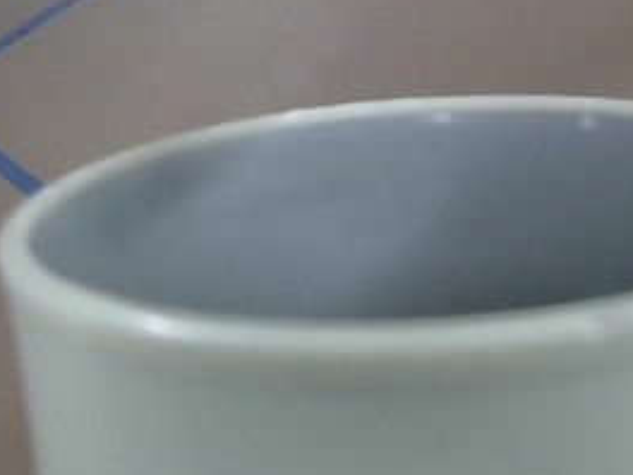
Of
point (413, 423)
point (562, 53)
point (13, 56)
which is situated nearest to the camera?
point (413, 423)

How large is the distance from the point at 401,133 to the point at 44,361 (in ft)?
0.188

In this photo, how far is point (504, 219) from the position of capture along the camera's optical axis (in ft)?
0.460

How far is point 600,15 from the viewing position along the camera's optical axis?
0.564 m

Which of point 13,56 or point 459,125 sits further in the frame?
point 13,56

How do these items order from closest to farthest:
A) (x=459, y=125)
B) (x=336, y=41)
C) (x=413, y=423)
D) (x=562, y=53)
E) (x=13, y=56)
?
(x=413, y=423), (x=459, y=125), (x=562, y=53), (x=336, y=41), (x=13, y=56)

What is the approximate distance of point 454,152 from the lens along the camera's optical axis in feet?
0.471

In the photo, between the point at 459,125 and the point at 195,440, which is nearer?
the point at 195,440

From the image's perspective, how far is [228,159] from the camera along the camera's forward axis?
5.65 inches

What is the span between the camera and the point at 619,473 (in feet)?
0.316

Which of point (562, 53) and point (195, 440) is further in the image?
point (562, 53)

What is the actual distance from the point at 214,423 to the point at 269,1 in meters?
0.545

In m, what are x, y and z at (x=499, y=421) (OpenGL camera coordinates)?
(0.015, -0.015, -0.095)

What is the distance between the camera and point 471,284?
139 millimetres

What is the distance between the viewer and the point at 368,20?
59.4 centimetres

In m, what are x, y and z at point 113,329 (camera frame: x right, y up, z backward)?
(-0.018, -0.008, -0.099)

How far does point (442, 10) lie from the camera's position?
0.590 meters

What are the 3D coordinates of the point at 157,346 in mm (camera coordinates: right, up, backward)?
(-14, -9, -97)

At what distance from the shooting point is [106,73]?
1.975 feet

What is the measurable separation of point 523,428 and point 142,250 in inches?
2.38

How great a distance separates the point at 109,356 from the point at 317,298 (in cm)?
4.4
